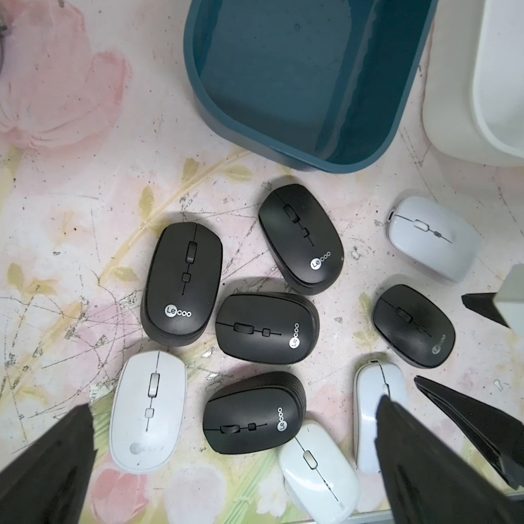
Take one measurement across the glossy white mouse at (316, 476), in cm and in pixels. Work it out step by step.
Physical size ≈ 6.0 cm
Endpoints: (292, 496), (343, 455)
Size in pixels = √((343 − 292)² + (496 − 455)²) = 65 px
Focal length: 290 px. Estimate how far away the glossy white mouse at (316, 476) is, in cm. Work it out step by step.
Distance from the camera = focal length × physical size ÷ size in pixels = 290 × 6.0 ÷ 65 = 26.8 cm
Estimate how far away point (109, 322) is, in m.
0.250
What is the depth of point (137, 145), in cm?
24.3
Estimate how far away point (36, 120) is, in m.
0.225
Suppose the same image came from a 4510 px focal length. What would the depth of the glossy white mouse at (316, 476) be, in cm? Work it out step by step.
Distance from the camera = focal length × physical size ÷ size in pixels = 4510 × 6.0 ÷ 65 = 416.3 cm
